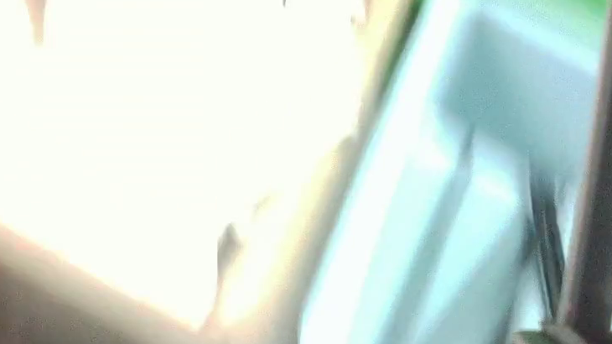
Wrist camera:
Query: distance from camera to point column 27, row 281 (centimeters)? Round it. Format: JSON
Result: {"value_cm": 31}
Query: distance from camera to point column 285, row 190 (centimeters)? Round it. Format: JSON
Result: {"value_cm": 35}
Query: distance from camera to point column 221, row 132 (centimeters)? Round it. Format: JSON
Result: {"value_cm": 44}
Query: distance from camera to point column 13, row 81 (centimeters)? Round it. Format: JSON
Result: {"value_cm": 43}
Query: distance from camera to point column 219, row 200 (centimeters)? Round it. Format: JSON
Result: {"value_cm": 42}
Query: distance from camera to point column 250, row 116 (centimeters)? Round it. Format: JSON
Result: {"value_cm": 45}
